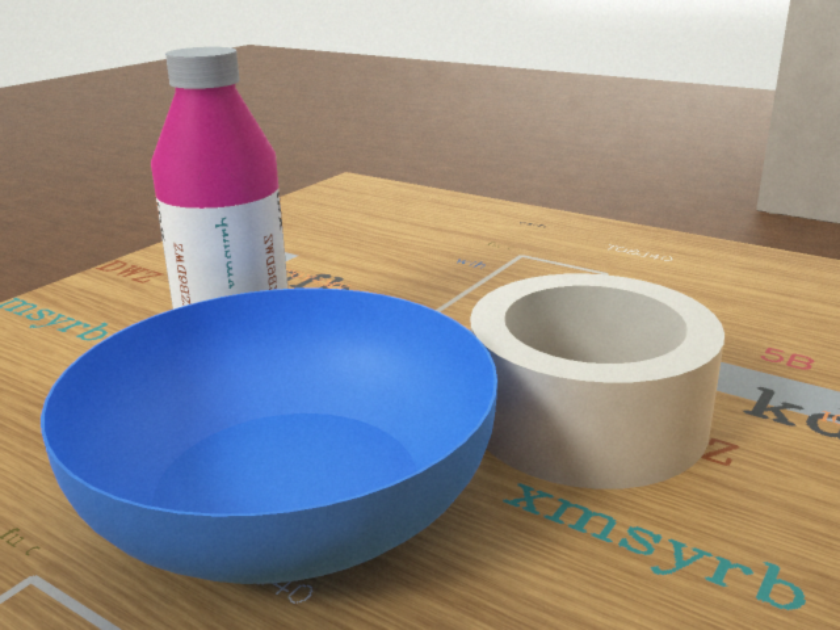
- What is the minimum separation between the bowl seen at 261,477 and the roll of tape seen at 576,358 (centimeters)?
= 0.5
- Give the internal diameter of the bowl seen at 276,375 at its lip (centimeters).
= 15.8
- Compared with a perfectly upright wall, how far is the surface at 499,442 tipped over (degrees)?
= 0
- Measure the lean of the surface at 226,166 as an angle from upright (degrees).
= 25
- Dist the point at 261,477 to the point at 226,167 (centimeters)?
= 13.2
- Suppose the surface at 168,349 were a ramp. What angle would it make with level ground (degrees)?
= 77
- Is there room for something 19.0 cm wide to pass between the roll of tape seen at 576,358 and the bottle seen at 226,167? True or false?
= False
